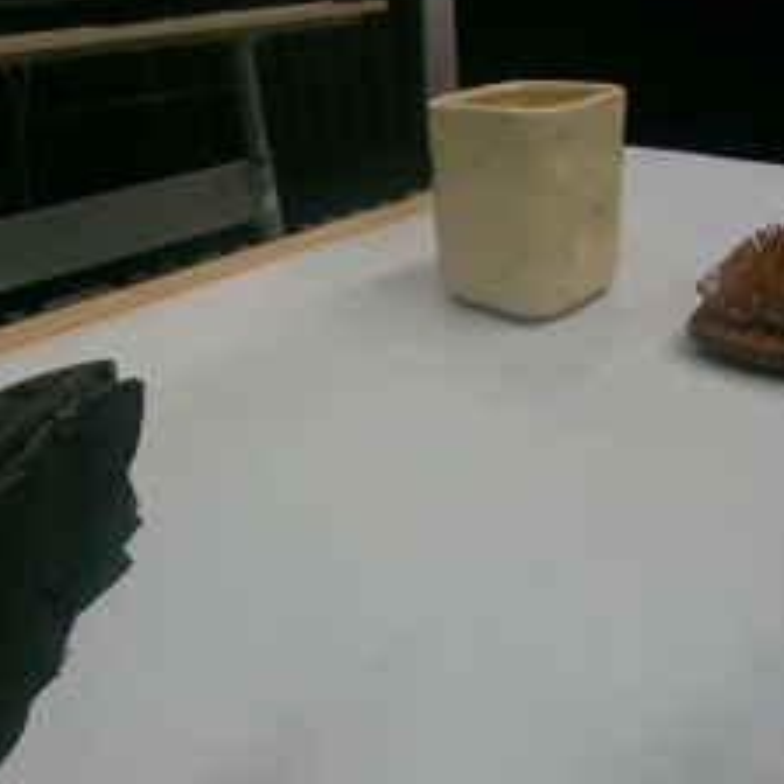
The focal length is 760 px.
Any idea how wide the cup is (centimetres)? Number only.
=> 9.8
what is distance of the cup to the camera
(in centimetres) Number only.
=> 35.2
